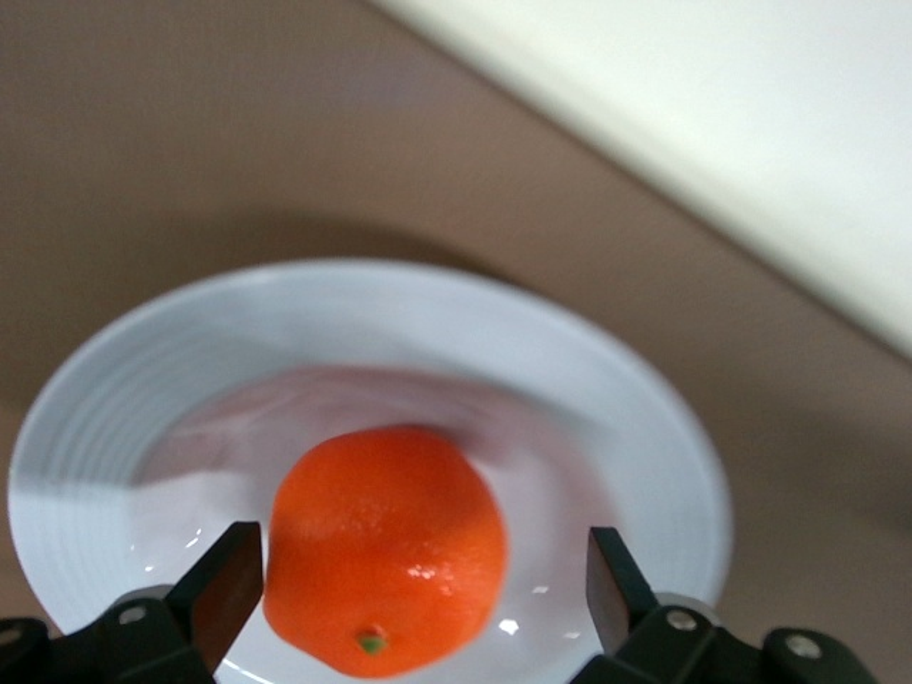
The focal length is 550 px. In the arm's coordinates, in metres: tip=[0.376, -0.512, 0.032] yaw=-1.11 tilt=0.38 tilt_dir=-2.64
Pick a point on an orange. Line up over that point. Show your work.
Orange: at (386, 549)
Going straight down, the gripper lands at: (425, 557)
Error right in the image ≈ -0.008 m
Error up in the image ≈ 0.022 m
Image right, in the arm's axes = (cos(yaw), sin(yaw)) = (cos(-1.11), sin(-1.11)) = (0.445, -0.896)
Image up, in the arm's axes = (-sin(yaw), cos(yaw)) = (0.896, 0.445)
Move = error right × image right + error up × image up = -0.008 × (0.445, -0.896) + 0.022 × (0.896, 0.445) = (0.016, 0.017) m
Target = tip + move = (0.376, -0.512) + (0.016, 0.017) = (0.392, -0.495) m
Length of the move = √(0.016² + 0.017²) = 0.023 m
Lined up already (within 0.02 m)? 0.023 ≥ 0.02, so no
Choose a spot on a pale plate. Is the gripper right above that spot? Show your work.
Pale plate: at (428, 307)
Going straight down, the gripper lands at: (425, 557)
Error right in the image ≈ 0.003 m
Error up in the image ≈ 0.074 m
Image right, in the arm's axes = (cos(yaw), sin(yaw)) = (cos(-1.11), sin(-1.11)) = (0.445, -0.896)
Image up, in the arm's axes = (-sin(yaw), cos(yaw)) = (0.896, 0.445)
Move = error right × image right + error up × image up = 0.003 × (0.445, -0.896) + 0.074 × (0.896, 0.445) = (0.068, 0.030) m
Target = tip + move = (0.376, -0.512) + (0.068, 0.030) = (0.444, -0.482) m
Length of the move = √(0.068² + 0.030²) = 0.074 m
Lined up (within 0.02 m)? 0.074 ≥ 0.02, so no
